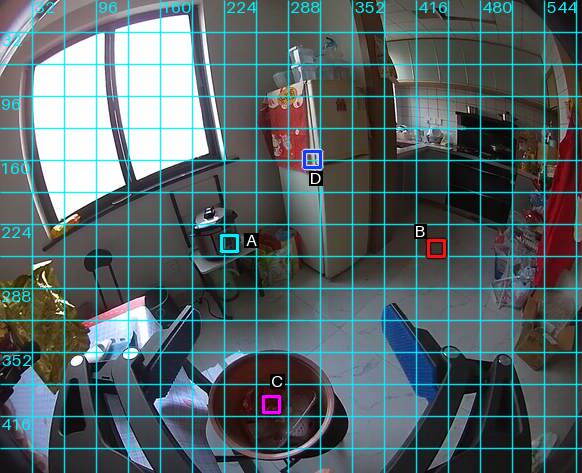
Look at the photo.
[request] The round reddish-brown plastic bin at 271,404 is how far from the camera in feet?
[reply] 1.5 feet
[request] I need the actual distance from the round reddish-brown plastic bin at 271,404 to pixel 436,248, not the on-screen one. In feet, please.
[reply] 6.5 feet
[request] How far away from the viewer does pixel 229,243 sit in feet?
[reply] 4.2 feet
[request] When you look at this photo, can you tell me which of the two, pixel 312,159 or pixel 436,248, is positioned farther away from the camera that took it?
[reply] pixel 436,248
